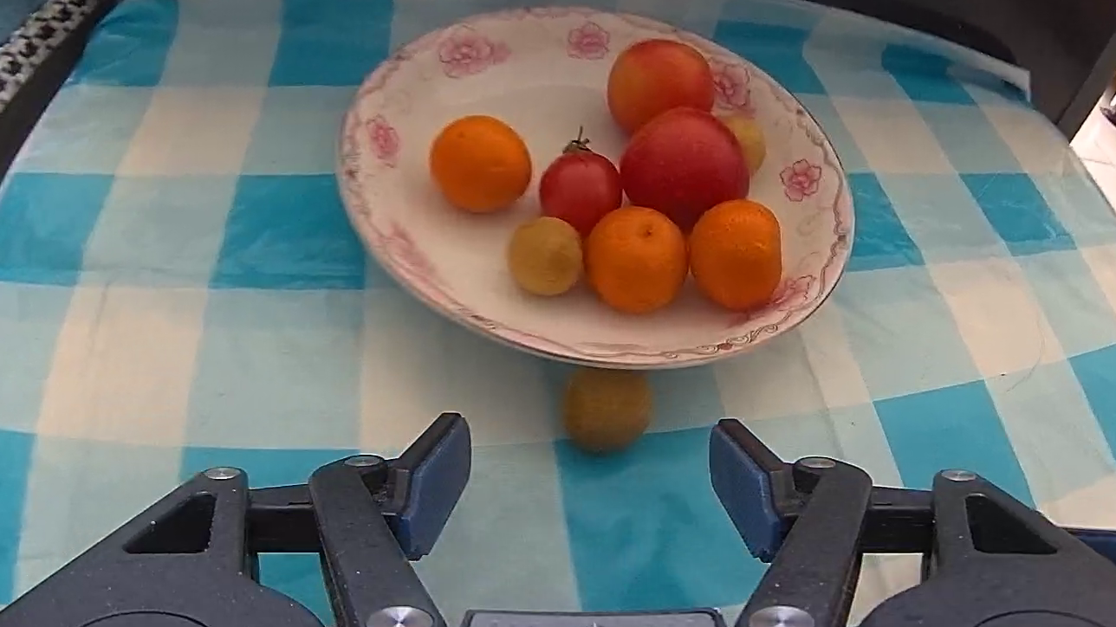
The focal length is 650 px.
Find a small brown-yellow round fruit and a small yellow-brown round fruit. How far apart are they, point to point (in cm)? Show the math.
Small brown-yellow round fruit: at (545, 249), depth ~ 19.6 cm
Small yellow-brown round fruit: at (607, 406), depth ~ 17.9 cm
Difference across the image ~ 4.8 cm
Depth difference = 19.6 - 17.9 = 1.7 cm
Distance = sqrt(difference across the image**2 + depth difference**2) = sqrt(4.8**2 + 1.7**2) = 5.1 cm
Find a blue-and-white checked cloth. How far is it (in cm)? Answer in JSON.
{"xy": [165, 300], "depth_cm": 18.7}
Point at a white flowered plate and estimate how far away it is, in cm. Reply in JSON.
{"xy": [531, 70], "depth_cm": 27.3}
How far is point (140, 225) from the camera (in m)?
0.201
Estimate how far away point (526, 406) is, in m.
0.193
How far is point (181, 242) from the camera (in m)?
0.202
